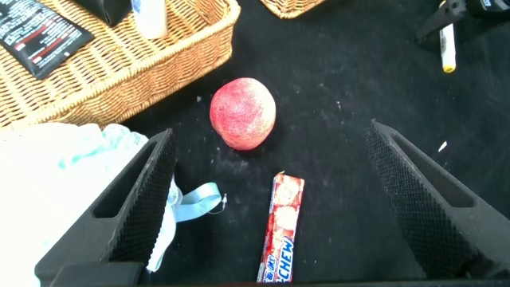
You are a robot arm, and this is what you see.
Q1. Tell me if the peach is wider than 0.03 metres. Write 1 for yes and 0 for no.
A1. 1

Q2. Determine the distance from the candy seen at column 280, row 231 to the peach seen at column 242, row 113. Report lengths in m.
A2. 0.116 metres.

